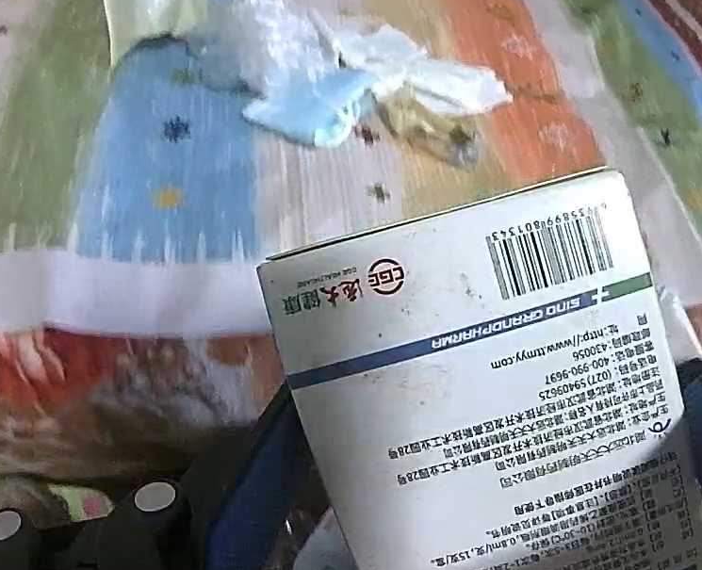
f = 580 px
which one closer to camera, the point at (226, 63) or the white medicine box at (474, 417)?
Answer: The white medicine box at (474, 417)
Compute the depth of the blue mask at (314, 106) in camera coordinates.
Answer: 40.4 cm
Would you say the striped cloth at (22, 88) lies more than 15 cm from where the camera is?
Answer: Yes
